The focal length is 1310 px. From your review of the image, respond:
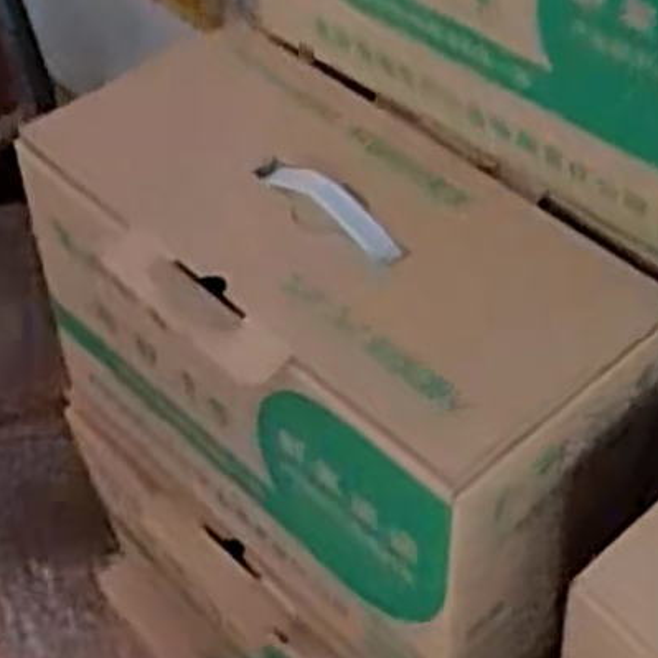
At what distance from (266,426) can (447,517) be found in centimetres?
13.0

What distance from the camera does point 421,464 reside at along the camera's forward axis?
2.055ft

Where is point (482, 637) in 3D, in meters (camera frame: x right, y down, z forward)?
(0.088, 0.176, 0.756)

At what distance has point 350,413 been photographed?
647mm

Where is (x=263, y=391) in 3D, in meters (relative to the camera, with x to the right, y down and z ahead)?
(-0.034, 0.033, 0.695)

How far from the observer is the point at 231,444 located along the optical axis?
0.764 metres

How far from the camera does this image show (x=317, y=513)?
2.426 ft

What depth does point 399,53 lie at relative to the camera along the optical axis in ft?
2.497

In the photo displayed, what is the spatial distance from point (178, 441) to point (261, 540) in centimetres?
8.2

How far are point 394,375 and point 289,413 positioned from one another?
0.255 ft

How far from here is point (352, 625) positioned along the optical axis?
31.33 inches

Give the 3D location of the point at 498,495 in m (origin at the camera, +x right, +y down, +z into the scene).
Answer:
(0.083, 0.081, 0.643)

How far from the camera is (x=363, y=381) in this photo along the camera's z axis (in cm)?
64.7

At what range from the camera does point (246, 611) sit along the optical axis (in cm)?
89.0

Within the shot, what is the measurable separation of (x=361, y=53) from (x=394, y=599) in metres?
0.320

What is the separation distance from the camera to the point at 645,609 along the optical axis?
1.962 ft
